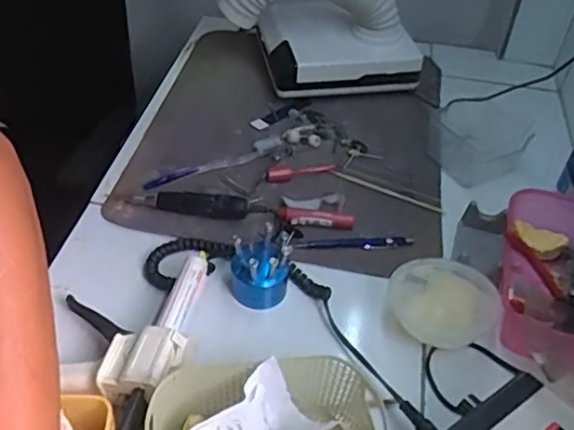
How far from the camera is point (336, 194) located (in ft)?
2.393

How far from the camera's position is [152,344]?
0.524 m

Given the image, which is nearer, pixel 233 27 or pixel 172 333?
pixel 172 333

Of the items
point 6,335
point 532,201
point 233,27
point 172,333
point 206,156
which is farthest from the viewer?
point 233,27

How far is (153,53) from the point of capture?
60.23 inches

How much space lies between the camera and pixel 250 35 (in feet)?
3.208

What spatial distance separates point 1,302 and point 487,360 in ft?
1.496

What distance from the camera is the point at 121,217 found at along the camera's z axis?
0.706 metres

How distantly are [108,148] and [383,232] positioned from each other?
0.779 meters

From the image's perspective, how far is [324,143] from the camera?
813 millimetres

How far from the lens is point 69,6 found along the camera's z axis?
4.114 feet

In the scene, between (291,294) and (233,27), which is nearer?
(291,294)

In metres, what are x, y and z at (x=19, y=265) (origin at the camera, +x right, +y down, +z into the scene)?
(-0.143, 0.027, 0.319)

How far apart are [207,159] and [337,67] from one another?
22.6cm

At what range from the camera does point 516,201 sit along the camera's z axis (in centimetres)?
68.6

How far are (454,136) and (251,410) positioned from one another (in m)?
0.459

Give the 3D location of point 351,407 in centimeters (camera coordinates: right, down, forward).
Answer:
(5.0, 15.4, 50.0)

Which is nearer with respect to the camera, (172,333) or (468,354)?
(172,333)

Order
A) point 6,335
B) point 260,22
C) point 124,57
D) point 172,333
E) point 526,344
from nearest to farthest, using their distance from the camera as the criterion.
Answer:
point 6,335, point 172,333, point 526,344, point 260,22, point 124,57

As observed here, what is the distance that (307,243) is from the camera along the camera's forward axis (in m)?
0.692

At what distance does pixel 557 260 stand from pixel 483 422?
277 mm

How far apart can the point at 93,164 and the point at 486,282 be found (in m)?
0.939

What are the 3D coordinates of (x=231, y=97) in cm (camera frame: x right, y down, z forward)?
(-8.2, -17.3, 88.6)
